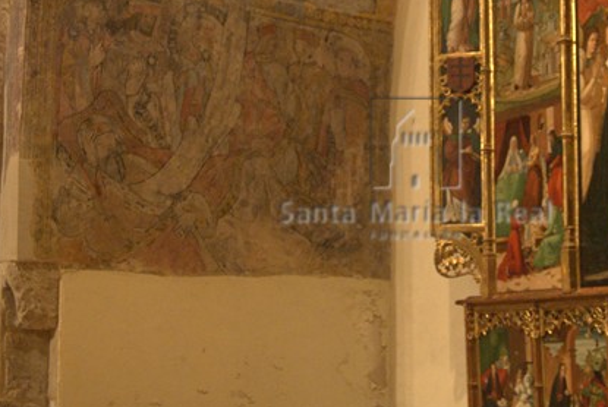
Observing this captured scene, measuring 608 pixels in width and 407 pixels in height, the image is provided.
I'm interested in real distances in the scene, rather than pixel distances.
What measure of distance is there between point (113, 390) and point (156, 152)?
1.50 m

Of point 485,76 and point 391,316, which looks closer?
point 485,76

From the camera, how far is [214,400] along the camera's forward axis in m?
8.40

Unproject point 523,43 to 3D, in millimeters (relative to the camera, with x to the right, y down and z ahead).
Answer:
(1266, -926, 7432)

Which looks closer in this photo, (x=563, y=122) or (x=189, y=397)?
(x=563, y=122)

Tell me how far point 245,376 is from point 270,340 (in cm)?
30

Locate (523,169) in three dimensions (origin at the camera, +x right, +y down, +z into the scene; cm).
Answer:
(125, -20, 737)

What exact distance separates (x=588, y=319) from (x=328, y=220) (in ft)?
8.47

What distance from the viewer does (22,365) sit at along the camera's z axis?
25.9ft

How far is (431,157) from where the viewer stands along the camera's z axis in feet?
26.2

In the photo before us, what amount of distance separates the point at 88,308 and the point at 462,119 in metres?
2.52

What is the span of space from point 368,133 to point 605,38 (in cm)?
265

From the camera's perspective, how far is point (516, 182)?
7418 millimetres

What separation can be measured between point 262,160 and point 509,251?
2.07 metres

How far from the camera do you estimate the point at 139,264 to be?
821cm

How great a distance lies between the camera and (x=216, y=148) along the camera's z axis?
337 inches

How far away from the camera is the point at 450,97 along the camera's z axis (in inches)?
307

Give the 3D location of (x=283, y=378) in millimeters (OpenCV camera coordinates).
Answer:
(-132, 1153, 8656)

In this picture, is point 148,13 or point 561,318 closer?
point 561,318

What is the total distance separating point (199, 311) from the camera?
27.6 feet

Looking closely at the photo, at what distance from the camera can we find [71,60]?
8.12 m
